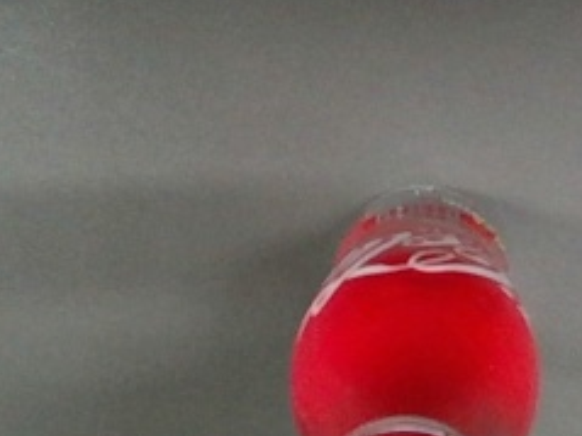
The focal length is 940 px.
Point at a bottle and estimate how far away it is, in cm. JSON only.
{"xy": [417, 356], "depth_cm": 17.2}
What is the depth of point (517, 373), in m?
0.183
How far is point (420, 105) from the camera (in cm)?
29.5
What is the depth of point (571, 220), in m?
0.299
